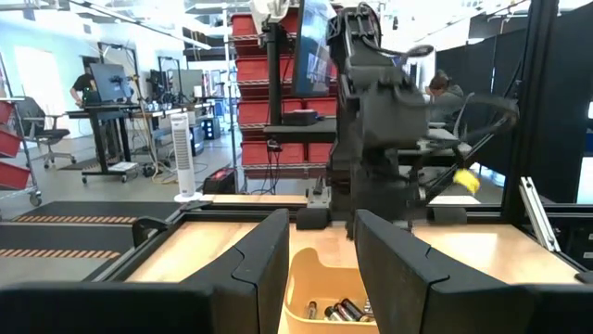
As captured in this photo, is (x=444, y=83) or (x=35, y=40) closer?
(x=444, y=83)

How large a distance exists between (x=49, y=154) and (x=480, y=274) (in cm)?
547.9

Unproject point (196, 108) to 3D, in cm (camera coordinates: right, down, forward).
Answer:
(-165.4, -100.2, 485.8)

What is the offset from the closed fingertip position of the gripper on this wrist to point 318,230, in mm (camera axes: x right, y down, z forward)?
(30, 108, 522)

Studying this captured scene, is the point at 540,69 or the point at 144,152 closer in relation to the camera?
the point at 540,69

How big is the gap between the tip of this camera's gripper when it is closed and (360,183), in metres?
0.213

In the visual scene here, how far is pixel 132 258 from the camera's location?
20.34 inches

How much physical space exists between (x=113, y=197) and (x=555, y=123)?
14.137 ft

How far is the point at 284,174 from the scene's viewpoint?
2.550 metres

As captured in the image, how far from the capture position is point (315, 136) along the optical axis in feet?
3.798

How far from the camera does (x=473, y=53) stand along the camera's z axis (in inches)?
133.48

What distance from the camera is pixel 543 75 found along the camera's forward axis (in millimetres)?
562

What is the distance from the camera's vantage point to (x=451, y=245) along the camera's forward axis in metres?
0.560

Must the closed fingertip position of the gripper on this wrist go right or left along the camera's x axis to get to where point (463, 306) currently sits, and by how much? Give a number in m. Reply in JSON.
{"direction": "right", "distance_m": 0.017}

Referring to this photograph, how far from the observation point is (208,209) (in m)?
0.720

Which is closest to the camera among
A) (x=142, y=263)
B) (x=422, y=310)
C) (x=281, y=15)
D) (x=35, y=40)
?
(x=422, y=310)

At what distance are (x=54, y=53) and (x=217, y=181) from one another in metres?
3.504

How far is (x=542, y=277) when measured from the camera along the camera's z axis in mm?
458

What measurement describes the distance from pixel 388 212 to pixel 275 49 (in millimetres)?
1070

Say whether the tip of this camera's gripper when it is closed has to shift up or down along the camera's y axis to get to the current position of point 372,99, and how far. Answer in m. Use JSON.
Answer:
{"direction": "up", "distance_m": 0.086}

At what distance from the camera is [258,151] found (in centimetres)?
254.6

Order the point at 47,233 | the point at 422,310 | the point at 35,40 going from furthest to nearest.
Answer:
1. the point at 35,40
2. the point at 47,233
3. the point at 422,310

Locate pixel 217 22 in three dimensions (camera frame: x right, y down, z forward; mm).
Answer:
(-1327, -2389, 4849)

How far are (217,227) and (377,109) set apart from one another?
489 mm

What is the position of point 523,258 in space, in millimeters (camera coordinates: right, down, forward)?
(389, 153, 514)

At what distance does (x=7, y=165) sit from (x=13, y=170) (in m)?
0.063

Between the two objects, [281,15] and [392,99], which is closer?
[392,99]
